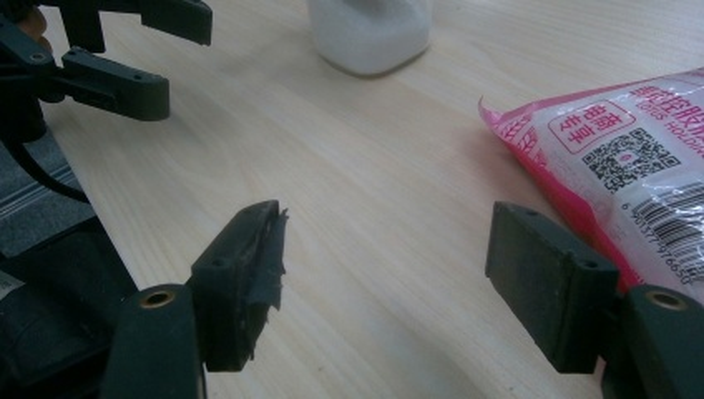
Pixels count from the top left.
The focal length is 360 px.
I need the depth offset of the jar seen at 371,34 relative to the bag seen at 616,158, please. Measure in meters.
Answer:
0.099m
how far is it the bag seen at 616,158 to the jar seen at 371,34
Measure in meters.
Answer:
0.156m
For this photo, is the point at 53,132 or the point at 608,226 closer to the camera?
Answer:
the point at 608,226
How far does the point at 324,338 lie from the point of view of this shot, in meters?
Answer:
0.143m
Along the viewing direction, how far away is the point at 581,17, in meters?
Answer:
0.272m
